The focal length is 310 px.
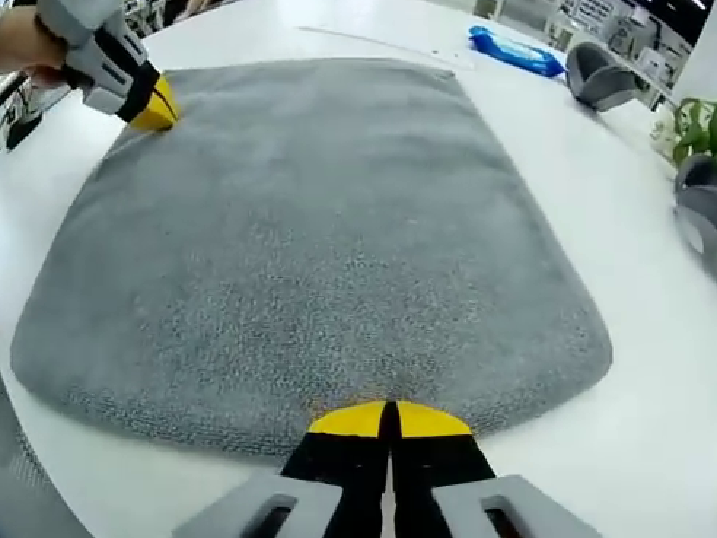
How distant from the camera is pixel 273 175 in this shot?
0.182 metres

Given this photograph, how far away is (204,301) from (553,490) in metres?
0.196

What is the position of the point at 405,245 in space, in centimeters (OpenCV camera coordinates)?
(2.4, -1.2, 15.8)

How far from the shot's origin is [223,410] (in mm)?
113

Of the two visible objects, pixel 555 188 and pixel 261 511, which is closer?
pixel 261 511

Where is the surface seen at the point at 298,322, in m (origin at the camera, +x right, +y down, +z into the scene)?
(-0.027, 0.024, 0.134)

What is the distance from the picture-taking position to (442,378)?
0.123 m

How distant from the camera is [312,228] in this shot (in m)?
0.162

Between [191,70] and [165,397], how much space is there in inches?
13.98

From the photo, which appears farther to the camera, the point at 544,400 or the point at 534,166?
the point at 534,166

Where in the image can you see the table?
[672, 408]

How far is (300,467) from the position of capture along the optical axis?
68 millimetres

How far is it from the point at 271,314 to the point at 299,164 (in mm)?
102

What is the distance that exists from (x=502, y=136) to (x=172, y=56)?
0.487 metres

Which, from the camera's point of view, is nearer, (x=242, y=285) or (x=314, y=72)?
(x=242, y=285)

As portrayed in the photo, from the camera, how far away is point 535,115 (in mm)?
279

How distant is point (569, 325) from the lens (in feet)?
0.437

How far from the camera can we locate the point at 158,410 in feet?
0.356

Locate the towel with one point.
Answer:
[306, 234]
